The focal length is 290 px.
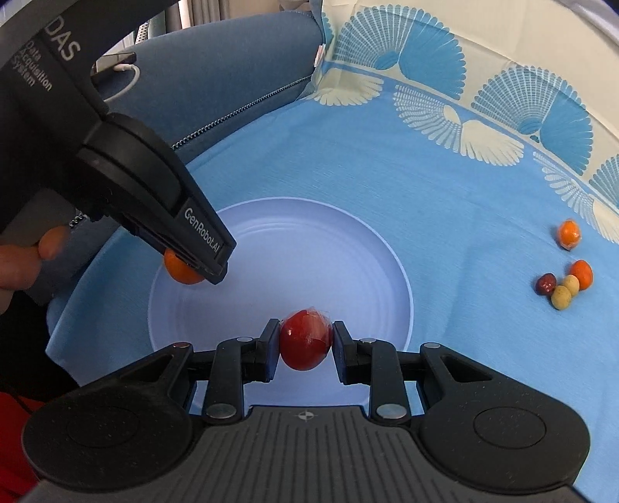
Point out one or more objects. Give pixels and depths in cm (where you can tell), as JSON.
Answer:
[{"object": "red fruit", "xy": [305, 339], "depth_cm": 12.3}, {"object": "orange", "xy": [179, 271]}]

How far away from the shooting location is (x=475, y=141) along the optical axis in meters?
0.409

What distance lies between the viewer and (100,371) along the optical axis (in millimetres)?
180

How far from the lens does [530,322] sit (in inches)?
8.51

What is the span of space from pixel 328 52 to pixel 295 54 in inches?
3.69

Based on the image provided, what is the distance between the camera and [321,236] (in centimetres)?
25.7

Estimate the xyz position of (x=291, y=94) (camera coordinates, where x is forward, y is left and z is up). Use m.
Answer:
(0.460, 0.028, 0.297)

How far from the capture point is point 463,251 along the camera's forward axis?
0.268 metres

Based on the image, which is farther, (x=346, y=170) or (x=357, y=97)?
(x=357, y=97)

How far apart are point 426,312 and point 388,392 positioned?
18.0 centimetres

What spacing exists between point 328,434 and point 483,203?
361mm

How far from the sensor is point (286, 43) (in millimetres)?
395

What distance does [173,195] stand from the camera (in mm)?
83

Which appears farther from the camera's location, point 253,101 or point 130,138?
point 253,101

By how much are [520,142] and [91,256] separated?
26.81 inches

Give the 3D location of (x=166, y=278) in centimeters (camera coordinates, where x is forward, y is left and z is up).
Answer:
(21.3, 11.3, -1.5)

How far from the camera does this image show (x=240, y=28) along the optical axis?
1.119 ft

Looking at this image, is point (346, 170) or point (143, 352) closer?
point (143, 352)
